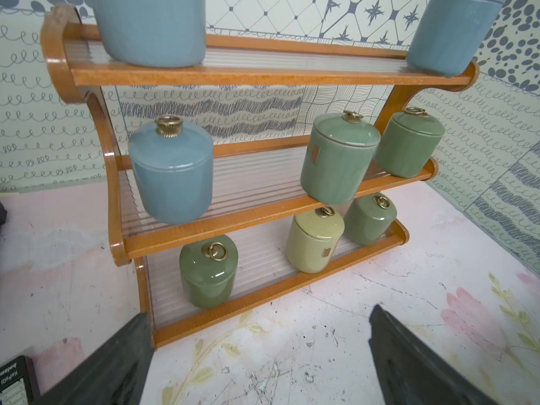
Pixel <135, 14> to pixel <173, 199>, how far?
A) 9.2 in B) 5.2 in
B)
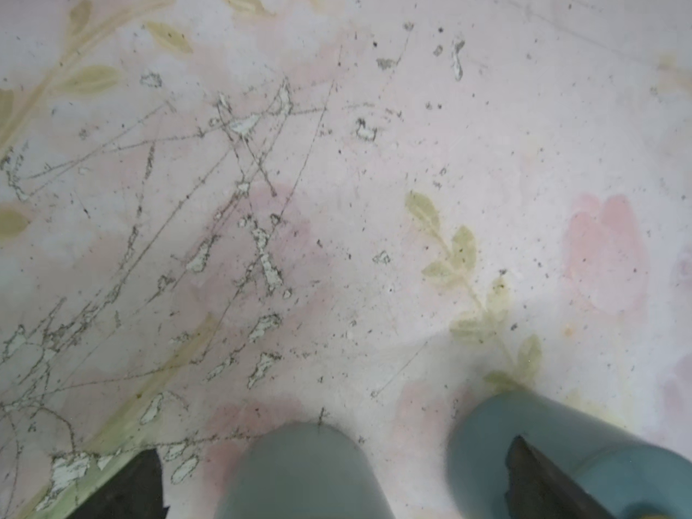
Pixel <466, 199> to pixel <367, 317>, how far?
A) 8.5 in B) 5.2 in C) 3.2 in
C)
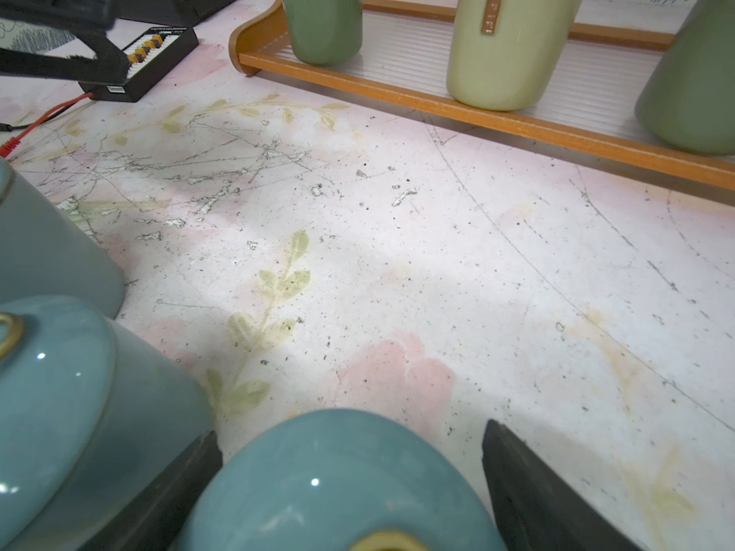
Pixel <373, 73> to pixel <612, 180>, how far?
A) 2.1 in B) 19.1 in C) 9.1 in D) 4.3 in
C)
